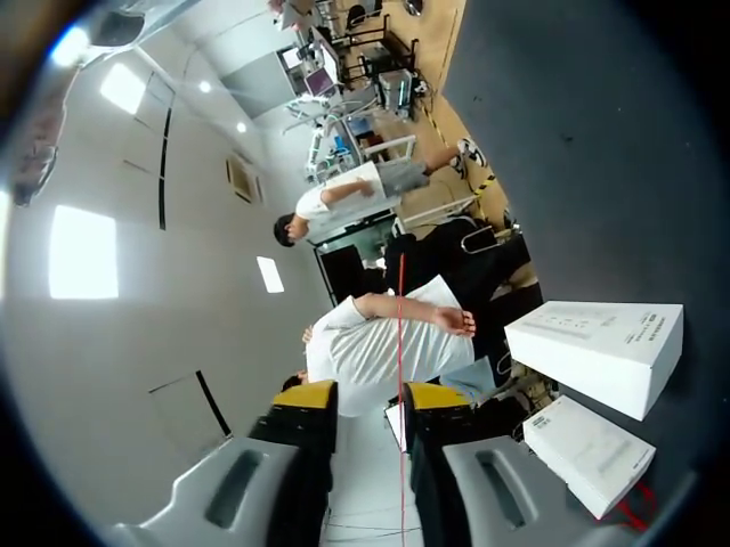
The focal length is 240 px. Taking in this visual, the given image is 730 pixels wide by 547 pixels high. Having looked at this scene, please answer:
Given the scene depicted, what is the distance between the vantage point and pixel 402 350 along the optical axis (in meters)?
0.81

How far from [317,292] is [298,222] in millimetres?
4119

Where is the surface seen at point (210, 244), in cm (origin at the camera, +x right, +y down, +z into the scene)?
(-177.6, -37.9, 220.6)

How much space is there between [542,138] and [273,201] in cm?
507.0

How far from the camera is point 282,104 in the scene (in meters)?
4.21

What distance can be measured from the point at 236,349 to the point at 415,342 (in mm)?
2067

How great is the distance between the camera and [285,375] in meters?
2.84

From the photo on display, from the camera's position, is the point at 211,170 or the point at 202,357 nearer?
the point at 202,357

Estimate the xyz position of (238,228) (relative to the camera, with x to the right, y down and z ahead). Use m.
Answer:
(-1.854, -0.705, 2.954)

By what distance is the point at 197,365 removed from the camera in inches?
58.63

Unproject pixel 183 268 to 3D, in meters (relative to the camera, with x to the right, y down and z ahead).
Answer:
(-1.704, -0.094, 1.685)

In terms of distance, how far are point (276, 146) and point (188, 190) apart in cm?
312.9

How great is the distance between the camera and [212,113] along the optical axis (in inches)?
101.45

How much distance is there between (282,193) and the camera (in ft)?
15.01

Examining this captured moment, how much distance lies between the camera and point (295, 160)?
14.526 feet

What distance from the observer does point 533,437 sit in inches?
11.48

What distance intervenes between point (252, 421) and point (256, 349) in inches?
34.26

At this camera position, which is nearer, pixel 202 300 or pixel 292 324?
pixel 202 300

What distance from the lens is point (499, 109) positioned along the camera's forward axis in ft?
0.89

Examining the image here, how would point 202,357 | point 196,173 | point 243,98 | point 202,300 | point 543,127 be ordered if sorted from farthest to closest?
point 243,98 → point 196,173 → point 202,300 → point 202,357 → point 543,127

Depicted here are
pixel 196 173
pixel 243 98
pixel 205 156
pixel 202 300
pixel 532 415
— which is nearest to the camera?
pixel 532 415

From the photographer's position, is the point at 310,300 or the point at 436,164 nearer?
the point at 436,164

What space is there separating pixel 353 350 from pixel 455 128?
72.34 inches
